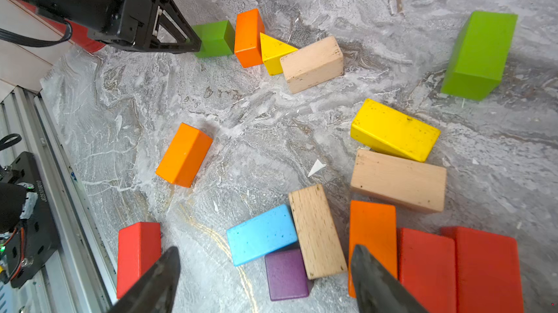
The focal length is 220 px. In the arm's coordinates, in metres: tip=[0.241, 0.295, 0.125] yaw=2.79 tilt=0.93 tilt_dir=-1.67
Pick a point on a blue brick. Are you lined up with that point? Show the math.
Blue brick: at (267, 232)
Spot straight below the gripper: (303, 251)
Gap right in the picture ≈ -0.028 m
Gap up in the picture ≈ 0.012 m
Picture right, in the arm's axes = (cos(yaw), sin(yaw)) = (cos(2.79), sin(2.79)) = (-0.939, 0.344)
Picture up, in the arm's axes = (-sin(yaw), cos(yaw)) = (-0.344, -0.939)
Move = gap right · picture right + gap up · picture up = -0.028 · (-0.939, 0.344) + 0.012 · (-0.344, -0.939) = (0.022, -0.021) m
New position = tip + move = (0.241, 0.295) + (0.022, -0.021) = (0.263, 0.274) m
Length of the move = √(0.022² + (-0.021)²) = 0.030 m
Lined up (within 0.02 m)? 0.030 ≥ 0.02, so no
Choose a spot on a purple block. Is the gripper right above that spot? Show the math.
Purple block: at (287, 277)
Spot straight below the gripper: (303, 251)
Gap right in the picture ≈ -0.014 m
Gap up in the picture ≈ -0.017 m
Picture right, in the arm's axes = (cos(yaw), sin(yaw)) = (cos(2.79), sin(2.79)) = (-0.939, 0.344)
Picture up, in the arm's axes = (-sin(yaw), cos(yaw)) = (-0.344, -0.939)
Move = gap right · picture right + gap up · picture up = -0.014 · (-0.939, 0.344) + (-0.017) · (-0.344, -0.939) = (0.019, 0.011) m
New position = tip + move = (0.241, 0.295) + (0.019, 0.011) = (0.260, 0.306) m
Length of the move = √(0.019² + 0.011²) = 0.022 m
Lined up (within 0.02 m)? 0.022 ≥ 0.02, so no
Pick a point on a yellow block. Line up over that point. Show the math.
Yellow block: at (398, 136)
Spot straight below the gripper: (303, 251)
Gap right in the picture ≈ 0.081 m
Gap up in the picture ≈ 0.078 m
Picture right, in the arm's axes = (cos(yaw), sin(yaw)) = (cos(2.79), sin(2.79)) = (-0.939, 0.344)
Picture up, in the arm's axes = (-sin(yaw), cos(yaw)) = (-0.344, -0.939)
Move = gap right · picture right + gap up · picture up = 0.081 · (-0.939, 0.344) + 0.078 · (-0.344, -0.939) = (-0.103, -0.045) m
New position = tip + move = (0.241, 0.295) + (-0.103, -0.045) = (0.138, 0.250) m
Length of the move = √((-0.103)² + (-0.045)²) = 0.112 m
Lined up already (within 0.02 m)? 0.112 ≥ 0.02, so no
